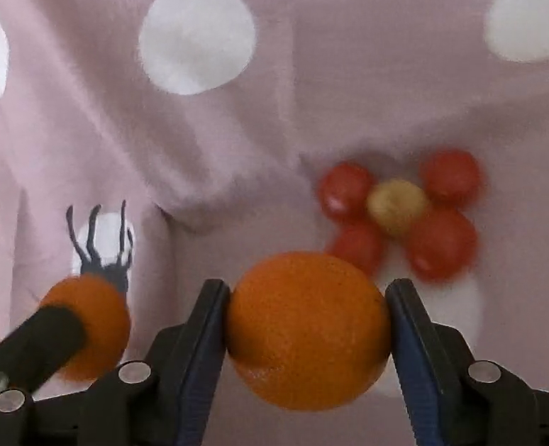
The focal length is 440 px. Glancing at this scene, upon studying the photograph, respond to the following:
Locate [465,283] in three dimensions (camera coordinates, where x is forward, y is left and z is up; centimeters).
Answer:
(17.2, -8.0, -2.7)

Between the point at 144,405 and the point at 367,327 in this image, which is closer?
the point at 144,405

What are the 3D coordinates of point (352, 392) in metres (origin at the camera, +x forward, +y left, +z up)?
(0.102, -0.018, -0.042)

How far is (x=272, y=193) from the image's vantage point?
220mm

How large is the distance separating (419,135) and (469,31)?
0.078 meters

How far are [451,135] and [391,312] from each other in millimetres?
109

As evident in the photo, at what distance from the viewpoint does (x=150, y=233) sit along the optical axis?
226mm

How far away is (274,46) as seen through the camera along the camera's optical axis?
0.220 meters

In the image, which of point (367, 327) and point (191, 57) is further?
point (191, 57)

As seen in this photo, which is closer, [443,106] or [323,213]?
[443,106]

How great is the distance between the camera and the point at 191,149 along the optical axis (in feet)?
0.729

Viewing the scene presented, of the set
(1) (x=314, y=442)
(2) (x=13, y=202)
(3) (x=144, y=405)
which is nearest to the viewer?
(3) (x=144, y=405)

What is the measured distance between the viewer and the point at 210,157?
0.220 m

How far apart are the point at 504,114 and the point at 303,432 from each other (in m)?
0.166

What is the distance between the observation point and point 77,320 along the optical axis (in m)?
0.132

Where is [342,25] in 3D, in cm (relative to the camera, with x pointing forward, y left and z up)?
(21.7, -3.6, 10.6)

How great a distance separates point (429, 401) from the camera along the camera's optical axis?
76 mm

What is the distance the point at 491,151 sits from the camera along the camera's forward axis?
0.181 metres

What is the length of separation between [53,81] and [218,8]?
0.114m

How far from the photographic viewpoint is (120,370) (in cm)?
8.2

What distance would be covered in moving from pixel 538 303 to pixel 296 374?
0.114m

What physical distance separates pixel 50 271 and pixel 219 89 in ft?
0.565

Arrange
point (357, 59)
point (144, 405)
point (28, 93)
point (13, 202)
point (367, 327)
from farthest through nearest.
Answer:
point (13, 202), point (28, 93), point (357, 59), point (367, 327), point (144, 405)
